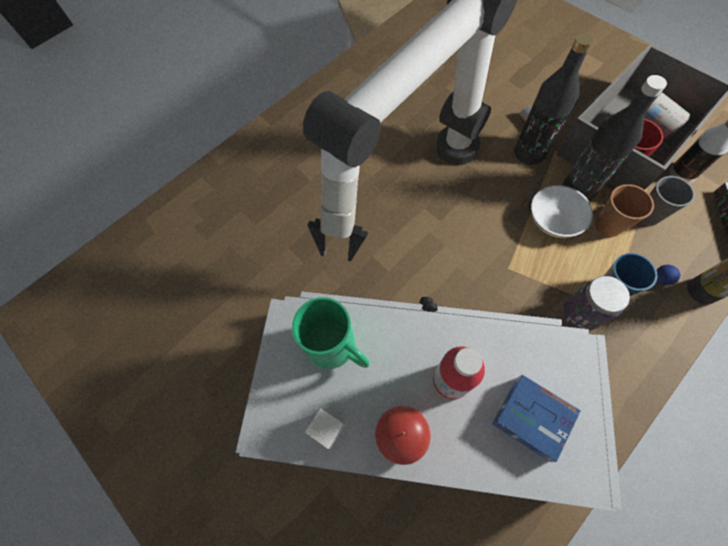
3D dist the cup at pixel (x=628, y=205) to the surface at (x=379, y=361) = 26.1 inches.
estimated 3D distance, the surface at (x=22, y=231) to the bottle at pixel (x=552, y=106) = 92.0 inches.
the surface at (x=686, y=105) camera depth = 39.6 inches.
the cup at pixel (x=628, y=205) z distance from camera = 35.1 inches.
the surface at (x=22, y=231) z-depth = 79.3 inches.
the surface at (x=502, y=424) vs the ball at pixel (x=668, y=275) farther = The ball at pixel (x=668, y=275).
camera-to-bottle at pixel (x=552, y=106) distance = 33.0 inches.
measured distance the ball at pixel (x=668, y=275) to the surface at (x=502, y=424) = 21.5 inches.
